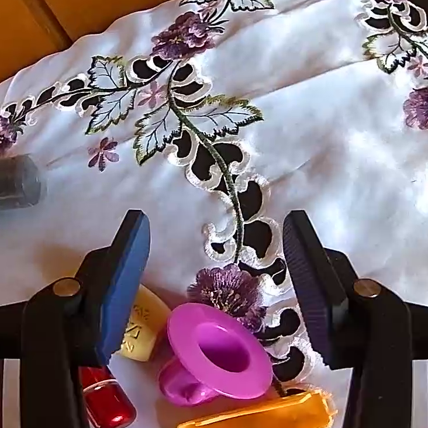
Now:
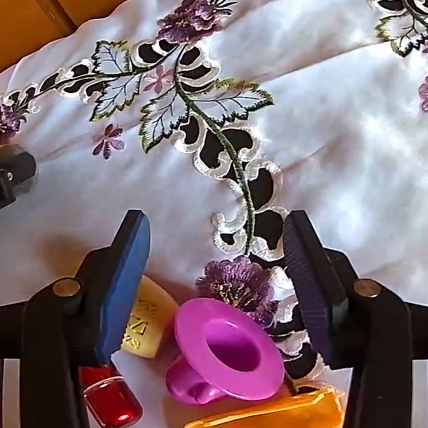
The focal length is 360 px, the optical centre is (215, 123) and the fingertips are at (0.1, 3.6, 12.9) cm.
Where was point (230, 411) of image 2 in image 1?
[221, 411]
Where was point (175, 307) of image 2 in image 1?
[167, 312]
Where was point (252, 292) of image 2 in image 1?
[242, 298]
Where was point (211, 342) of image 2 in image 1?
[203, 345]
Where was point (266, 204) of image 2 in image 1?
[255, 215]
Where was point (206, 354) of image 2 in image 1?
[199, 356]
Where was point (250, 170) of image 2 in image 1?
[240, 182]
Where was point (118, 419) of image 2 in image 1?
[112, 421]
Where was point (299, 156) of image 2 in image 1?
[286, 169]
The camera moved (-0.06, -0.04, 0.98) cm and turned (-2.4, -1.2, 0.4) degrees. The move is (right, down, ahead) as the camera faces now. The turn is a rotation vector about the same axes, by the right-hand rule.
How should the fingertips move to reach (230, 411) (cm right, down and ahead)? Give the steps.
Same point in image 1: (221, 411)
Lens distortion: too large to triangulate
Estimated depth ≈ 13.6 cm
Right of the camera ≈ 0.8 cm
Down from the camera ≈ 14.2 cm
Offset = (right, down, depth) − fingertips = (0.8, 14.2, 13.6) − (0.1, 3.6, 12.9) = (0.7, 10.6, 0.7) cm
Between the fingers? no
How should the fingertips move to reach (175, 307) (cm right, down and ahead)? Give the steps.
Same point in image 1: (167, 312)
Lens distortion: too large to triangulate
Estimated depth ≈ 16.4 cm
Right of the camera ≈ -2.0 cm
Down from the camera ≈ 9.3 cm
Offset = (right, down, depth) − fingertips = (-2.0, 9.3, 16.4) − (0.1, 3.6, 12.9) = (-2.1, 5.7, 3.5) cm
Between the fingers? no
